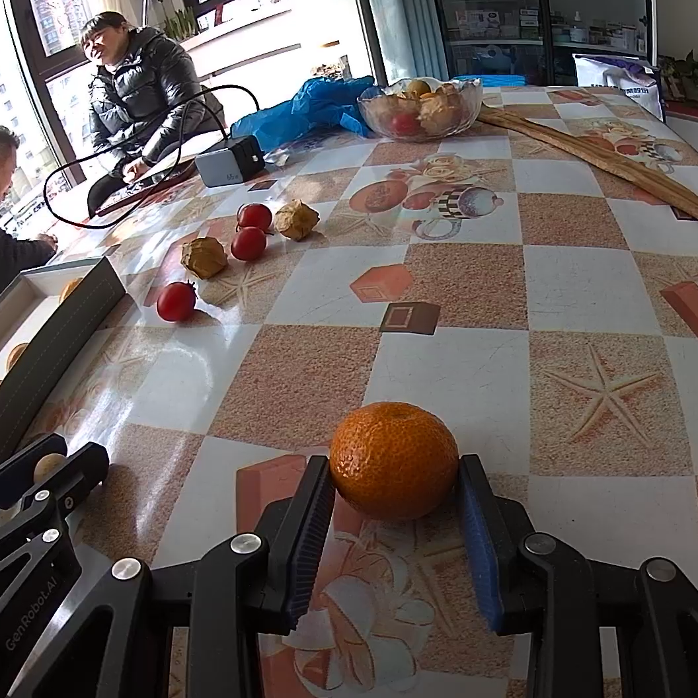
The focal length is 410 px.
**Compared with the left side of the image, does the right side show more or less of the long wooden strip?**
more

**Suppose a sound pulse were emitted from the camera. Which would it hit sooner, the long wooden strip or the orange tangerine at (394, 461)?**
the orange tangerine

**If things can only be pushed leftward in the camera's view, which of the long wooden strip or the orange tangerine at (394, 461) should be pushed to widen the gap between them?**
the orange tangerine

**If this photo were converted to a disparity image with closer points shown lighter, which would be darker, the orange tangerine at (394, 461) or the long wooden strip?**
the long wooden strip

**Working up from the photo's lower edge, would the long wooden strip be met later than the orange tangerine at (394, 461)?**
yes

